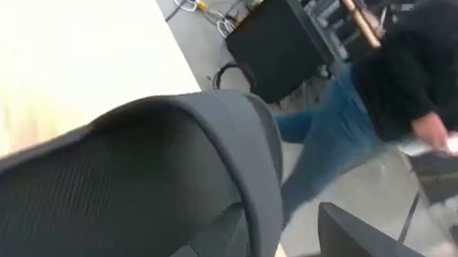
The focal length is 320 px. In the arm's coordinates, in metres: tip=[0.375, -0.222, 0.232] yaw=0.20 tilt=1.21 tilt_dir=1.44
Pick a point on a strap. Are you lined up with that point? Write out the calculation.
Strap: at (139, 195)
Where the gripper would land if it went straight down: (271, 219)
Error right in the image ≈ -0.031 m
Error up in the image ≈ 0.023 m
Image right, in the arm's axes = (cos(yaw), sin(yaw)) = (cos(0.20), sin(0.20)) = (0.980, 0.199)
Image up, in the arm's axes = (-sin(yaw), cos(yaw)) = (-0.199, 0.980)
Move = error right × image right + error up × image up = -0.031 × (0.980, 0.199) + 0.023 × (-0.199, 0.980) = (-0.035, 0.016) m
Target = tip + move = (0.375, -0.222) + (-0.035, 0.016) = (0.340, -0.206) m
Length of the move = √((-0.035)² + 0.016²) = 0.038 m
Lined up (within 0.02 m)? 0.038 ≥ 0.02, so no
